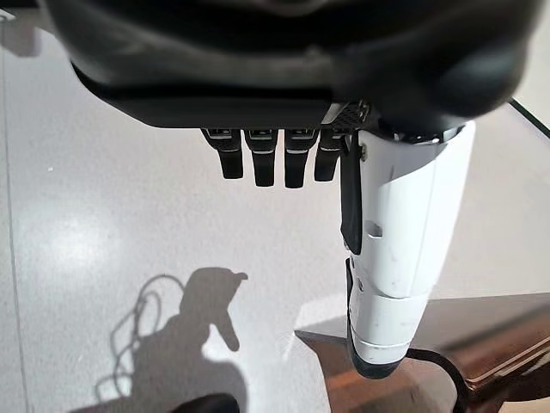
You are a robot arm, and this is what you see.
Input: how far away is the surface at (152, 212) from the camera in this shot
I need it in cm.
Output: About 63.7 cm
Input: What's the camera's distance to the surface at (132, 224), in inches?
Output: About 24.1 in
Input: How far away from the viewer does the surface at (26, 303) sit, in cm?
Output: About 49.2 cm
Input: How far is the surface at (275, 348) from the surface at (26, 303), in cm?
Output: About 45.7 cm
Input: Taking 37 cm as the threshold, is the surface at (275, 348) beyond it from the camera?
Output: Yep
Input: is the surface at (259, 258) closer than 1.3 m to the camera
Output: Yep
